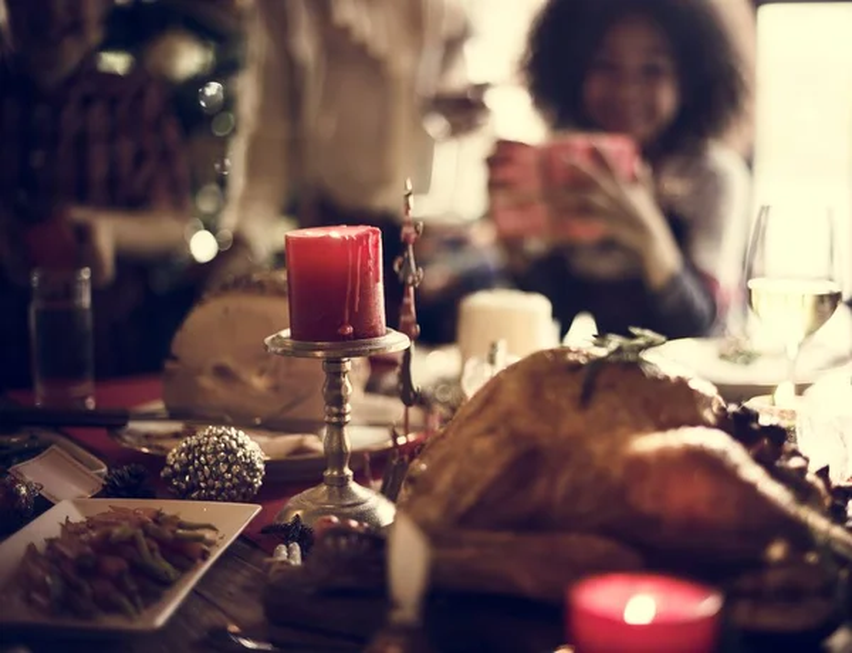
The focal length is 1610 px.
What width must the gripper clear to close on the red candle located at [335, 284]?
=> 8 centimetres
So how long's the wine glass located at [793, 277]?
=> 18 centimetres
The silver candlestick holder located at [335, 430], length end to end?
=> 15 centimetres
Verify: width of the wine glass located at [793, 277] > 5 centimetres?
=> yes
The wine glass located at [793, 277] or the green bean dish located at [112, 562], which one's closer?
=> the green bean dish
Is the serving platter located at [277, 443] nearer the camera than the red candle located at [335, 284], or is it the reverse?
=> the red candle
